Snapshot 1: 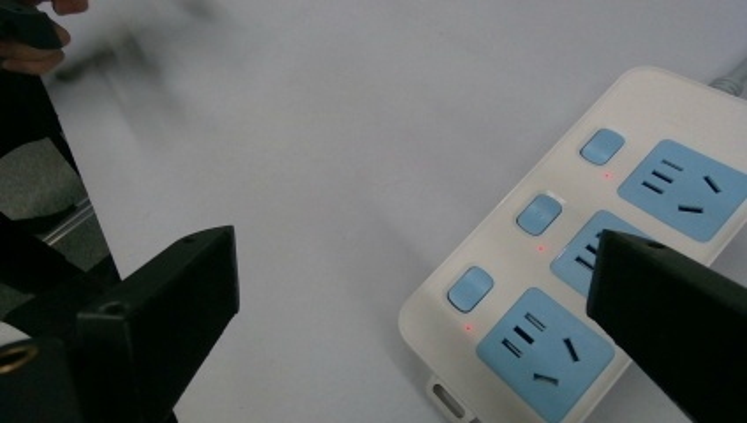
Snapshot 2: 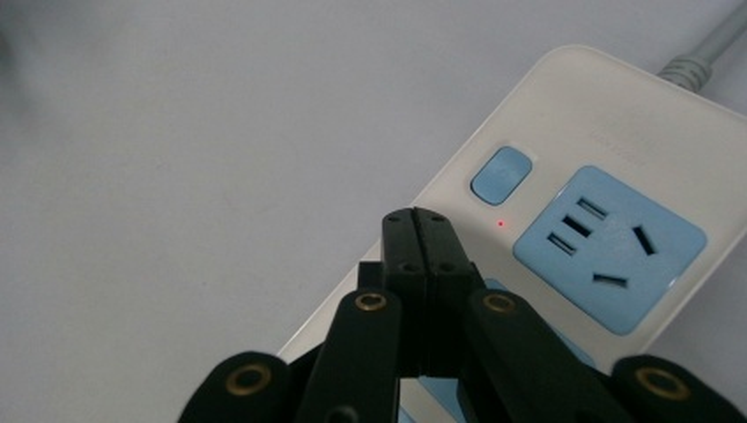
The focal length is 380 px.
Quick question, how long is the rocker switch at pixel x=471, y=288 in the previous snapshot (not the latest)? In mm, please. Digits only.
18
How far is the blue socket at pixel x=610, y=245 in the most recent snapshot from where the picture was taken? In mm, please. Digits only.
97
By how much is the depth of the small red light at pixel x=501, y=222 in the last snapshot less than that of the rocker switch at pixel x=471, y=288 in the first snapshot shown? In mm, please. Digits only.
41
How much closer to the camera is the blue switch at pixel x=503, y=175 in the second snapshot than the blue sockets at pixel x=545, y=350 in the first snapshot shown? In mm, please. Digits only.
21
